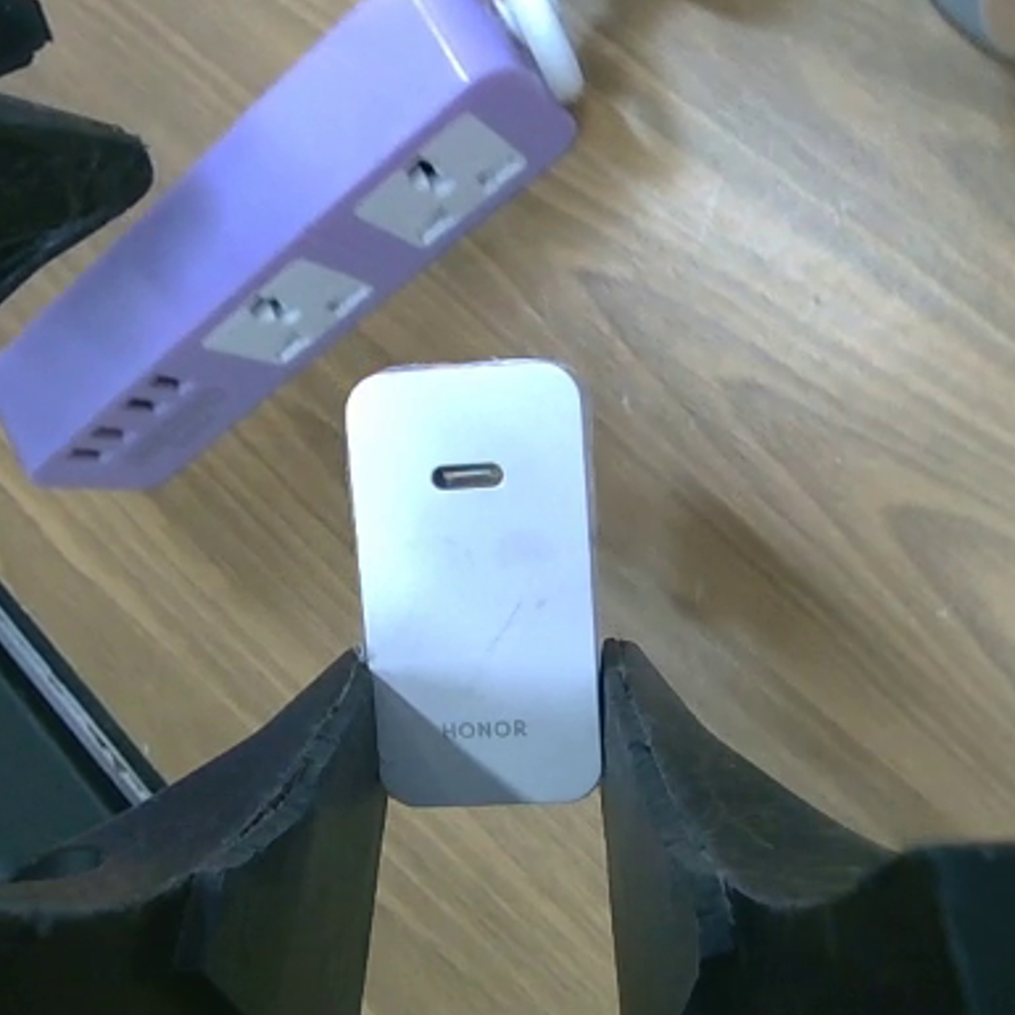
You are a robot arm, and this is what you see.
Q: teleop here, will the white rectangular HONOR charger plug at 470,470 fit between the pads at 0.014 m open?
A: no
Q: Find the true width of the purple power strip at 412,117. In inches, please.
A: ~2.1 in
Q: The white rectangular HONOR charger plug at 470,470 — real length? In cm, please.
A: ~5.6 cm
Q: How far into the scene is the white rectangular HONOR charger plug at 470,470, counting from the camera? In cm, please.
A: ~12.9 cm
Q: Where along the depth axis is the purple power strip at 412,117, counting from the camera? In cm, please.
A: ~21.2 cm
